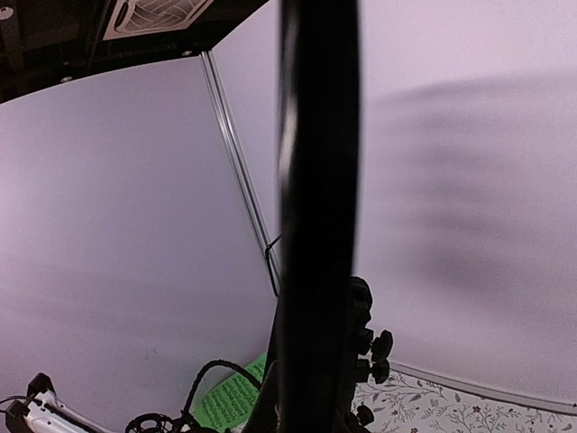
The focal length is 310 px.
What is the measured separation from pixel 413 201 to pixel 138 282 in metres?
0.663

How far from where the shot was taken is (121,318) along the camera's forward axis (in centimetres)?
66.9

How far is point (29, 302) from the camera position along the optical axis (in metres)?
0.513

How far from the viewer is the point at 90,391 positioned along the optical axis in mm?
591

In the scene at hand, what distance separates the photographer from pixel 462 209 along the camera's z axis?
47.2 cm

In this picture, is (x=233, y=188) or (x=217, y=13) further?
(x=217, y=13)

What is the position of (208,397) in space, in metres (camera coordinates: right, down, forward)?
(-0.240, 0.539, 0.778)

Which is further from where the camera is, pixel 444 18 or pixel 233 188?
pixel 233 188

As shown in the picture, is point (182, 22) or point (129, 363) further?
point (182, 22)

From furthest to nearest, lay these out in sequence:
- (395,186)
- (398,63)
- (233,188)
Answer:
1. (233,188)
2. (395,186)
3. (398,63)

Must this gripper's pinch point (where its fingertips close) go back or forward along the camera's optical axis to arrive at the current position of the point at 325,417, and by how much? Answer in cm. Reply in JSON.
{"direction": "back", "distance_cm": 3.5}

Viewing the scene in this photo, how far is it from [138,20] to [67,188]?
234.8 centimetres

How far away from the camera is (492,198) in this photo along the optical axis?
42.3 cm

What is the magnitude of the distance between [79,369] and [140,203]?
463 millimetres

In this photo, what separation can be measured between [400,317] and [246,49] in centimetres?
74.5

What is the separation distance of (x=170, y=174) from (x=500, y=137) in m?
0.733

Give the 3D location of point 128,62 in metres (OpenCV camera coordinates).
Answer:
(-1.836, -1.729, 2.876)

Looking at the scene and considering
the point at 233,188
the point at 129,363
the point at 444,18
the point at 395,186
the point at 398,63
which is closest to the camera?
the point at 444,18

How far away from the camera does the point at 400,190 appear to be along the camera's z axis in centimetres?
55.1

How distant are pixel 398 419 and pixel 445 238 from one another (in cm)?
41.6

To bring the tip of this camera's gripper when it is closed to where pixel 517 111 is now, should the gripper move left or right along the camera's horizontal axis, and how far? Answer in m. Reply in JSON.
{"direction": "right", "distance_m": 0.330}

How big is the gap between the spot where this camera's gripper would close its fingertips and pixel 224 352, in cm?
88.3

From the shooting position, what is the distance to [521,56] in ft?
1.001

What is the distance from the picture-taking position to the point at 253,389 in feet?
2.544

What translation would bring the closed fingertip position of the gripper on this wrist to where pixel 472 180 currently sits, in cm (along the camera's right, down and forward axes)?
(29.8, -10.8, 34.7)

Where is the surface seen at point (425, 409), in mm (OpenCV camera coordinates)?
(306, 436, 548)

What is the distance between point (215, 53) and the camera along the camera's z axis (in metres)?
0.778
